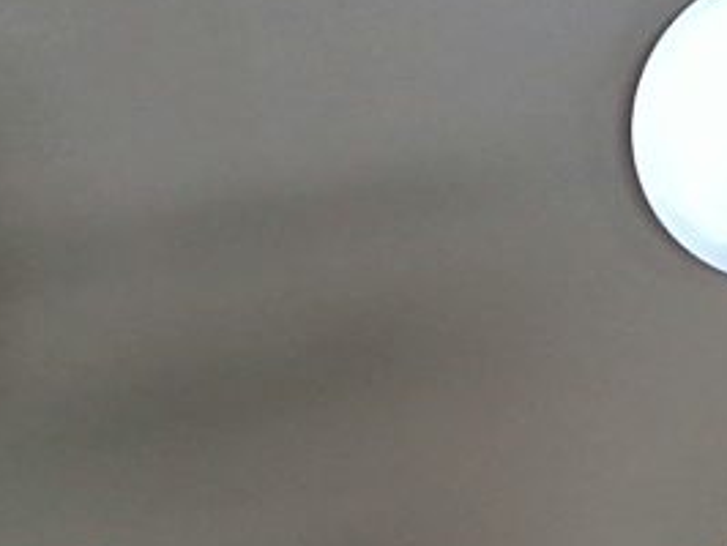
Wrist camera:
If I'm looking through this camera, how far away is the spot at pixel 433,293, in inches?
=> The depth is 25.4 inches.
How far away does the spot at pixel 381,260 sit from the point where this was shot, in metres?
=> 0.644 metres.
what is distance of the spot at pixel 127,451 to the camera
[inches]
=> The camera is 27.3 inches from the spot at pixel 127,451.
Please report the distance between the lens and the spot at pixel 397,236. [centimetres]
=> 63.9 centimetres, roughly.
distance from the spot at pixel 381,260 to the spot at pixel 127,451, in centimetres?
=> I get 20.3 centimetres.
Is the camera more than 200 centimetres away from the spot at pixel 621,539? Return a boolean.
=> False
